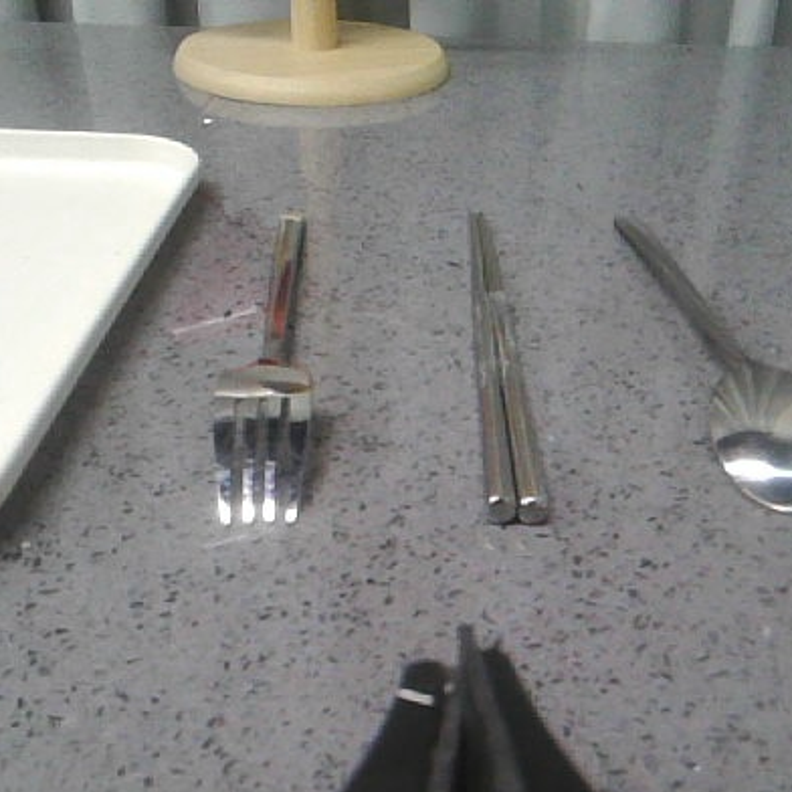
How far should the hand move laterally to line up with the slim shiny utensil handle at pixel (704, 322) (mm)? right: 75
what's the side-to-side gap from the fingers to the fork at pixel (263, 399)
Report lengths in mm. left: 46
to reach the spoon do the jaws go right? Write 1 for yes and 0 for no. 1
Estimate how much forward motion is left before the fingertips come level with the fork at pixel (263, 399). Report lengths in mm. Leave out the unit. 124
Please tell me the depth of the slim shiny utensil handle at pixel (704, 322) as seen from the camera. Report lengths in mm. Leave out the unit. 307
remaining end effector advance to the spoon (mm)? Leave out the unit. 142
